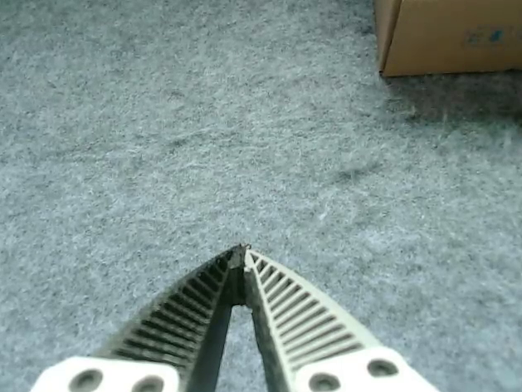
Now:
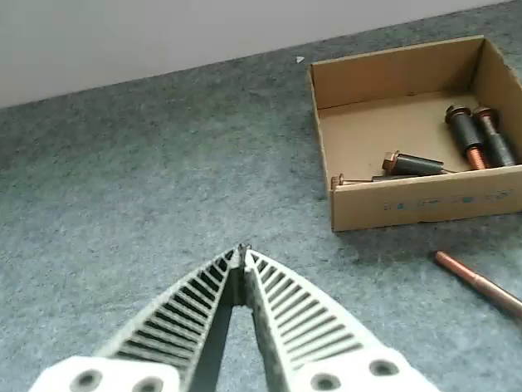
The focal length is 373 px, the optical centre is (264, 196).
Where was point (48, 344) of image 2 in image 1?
out of view
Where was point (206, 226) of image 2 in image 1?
[203, 61]
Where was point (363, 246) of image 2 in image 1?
[423, 98]
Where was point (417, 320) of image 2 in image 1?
[491, 201]
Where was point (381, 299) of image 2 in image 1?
[441, 170]
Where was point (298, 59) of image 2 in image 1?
out of view
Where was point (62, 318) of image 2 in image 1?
[17, 166]
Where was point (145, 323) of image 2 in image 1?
on the gripper
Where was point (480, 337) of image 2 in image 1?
out of view
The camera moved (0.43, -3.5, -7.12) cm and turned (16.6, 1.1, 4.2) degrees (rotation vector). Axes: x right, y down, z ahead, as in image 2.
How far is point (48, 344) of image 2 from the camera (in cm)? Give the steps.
Match in image 1: out of view, so can't triangulate
Depth by eye ≈ 27.0 cm
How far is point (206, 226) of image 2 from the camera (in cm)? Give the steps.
Match in image 1: (203, 61)
Lens distortion: small
With the camera's turn undone = (203, 61) rotated by (-16.6, -1.1, -4.2) degrees = (194, 179)
Shift in y = 179 − 226 = -47 px
Pixels from centre = 179 − 196 = -17 px
Depth = (focal length × move down − pixels from centre × move ahead) / shift = (373 × (-3.5) − (-17) × (-7.12)) / (-47) = (-1305.5 − 121.04) / (-47) = -1426.54 / (-47) = 30.4 cm
